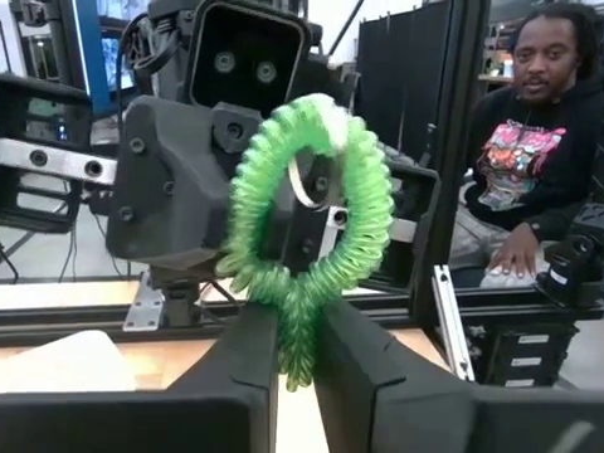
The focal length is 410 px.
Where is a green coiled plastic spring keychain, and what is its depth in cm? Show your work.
Position in the image: (311, 123)
Edges: (231, 198), (366, 276)
Size in pixels = √((366 − 231)² + (276 − 198)²) = 156 px
Physical size ≈ 3.7 cm
Distance from the camera = focal length × physical size / size in pixels = 410 × 3.7 / 156 = 9.7 cm
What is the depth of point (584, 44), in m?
1.013
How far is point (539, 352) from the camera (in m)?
0.619
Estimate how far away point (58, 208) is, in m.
0.175
